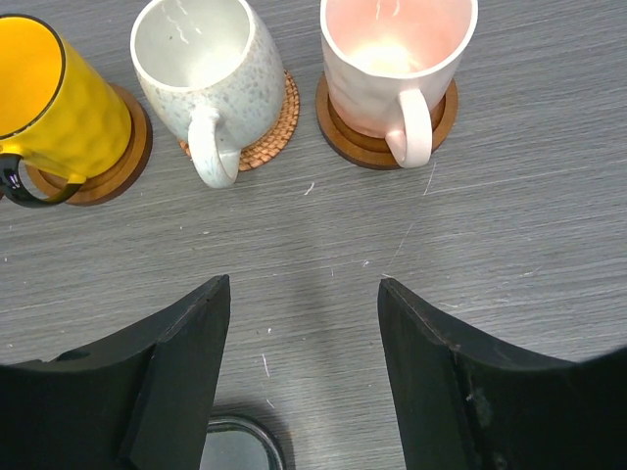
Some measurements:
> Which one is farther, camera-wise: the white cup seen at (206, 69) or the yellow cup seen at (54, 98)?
I think the white cup.
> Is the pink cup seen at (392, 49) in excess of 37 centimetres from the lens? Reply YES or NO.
NO
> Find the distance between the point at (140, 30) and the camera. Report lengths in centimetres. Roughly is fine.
Somewhere near 24 centimetres.
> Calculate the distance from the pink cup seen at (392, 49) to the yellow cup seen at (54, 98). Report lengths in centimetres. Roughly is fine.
22 centimetres
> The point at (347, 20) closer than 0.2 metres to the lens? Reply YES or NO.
NO
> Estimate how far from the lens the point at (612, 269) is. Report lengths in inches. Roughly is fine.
Roughly 11 inches from the viewpoint.
